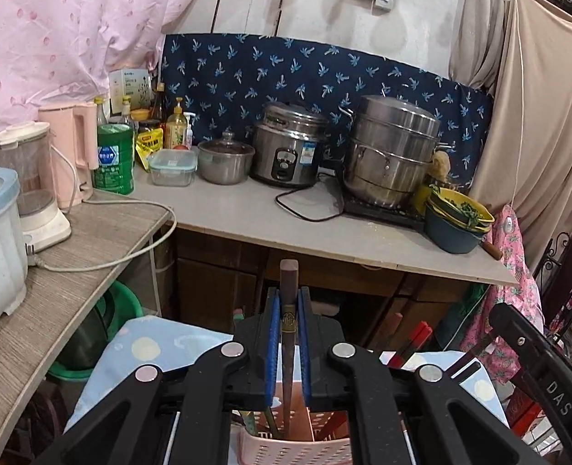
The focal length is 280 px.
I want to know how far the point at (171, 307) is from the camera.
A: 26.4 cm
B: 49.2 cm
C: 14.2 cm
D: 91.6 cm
D
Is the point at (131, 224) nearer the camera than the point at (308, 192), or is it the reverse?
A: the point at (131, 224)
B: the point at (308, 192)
A
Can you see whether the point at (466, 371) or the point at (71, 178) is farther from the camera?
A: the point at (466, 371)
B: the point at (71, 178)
B
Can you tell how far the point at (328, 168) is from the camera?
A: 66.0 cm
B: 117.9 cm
B
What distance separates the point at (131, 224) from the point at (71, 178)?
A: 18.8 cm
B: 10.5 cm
A
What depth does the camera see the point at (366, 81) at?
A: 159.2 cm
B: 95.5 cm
B
